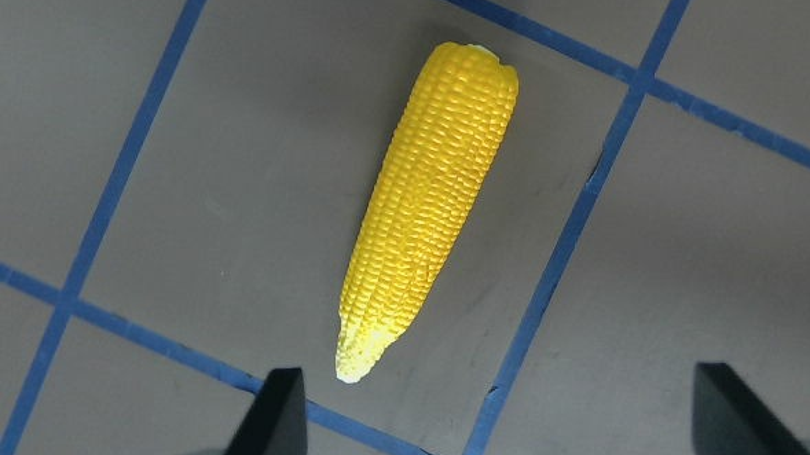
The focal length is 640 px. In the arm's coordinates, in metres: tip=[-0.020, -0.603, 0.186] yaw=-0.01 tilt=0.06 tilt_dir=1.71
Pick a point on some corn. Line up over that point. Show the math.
Corn: pixel (462, 98)
Going straight down, the gripper lands at: (470, 242)
Offset right in the image ~ -0.005 m
Offset up in the image ~ 0.077 m
Image right, in the arm's axes = (cos(yaw), sin(yaw)) = (cos(-0.01), sin(-0.01)) = (1.000, -0.010)
Image up, in the arm's axes = (-sin(yaw), cos(yaw)) = (0.010, 1.000)
Move = offset right * image right + offset up * image up = -0.005 * (1.000, -0.010) + 0.077 * (0.010, 1.000) = (-0.004, 0.077) m
Goal = tip + move = (-0.020, -0.603) + (-0.004, 0.077) = (-0.024, -0.526) m
Length of the move = sqrt((-0.004)**2 + 0.077**2) = 0.077 m
Lined up to begin with (within 0.02 m)? 0.077 >= 0.02, so no
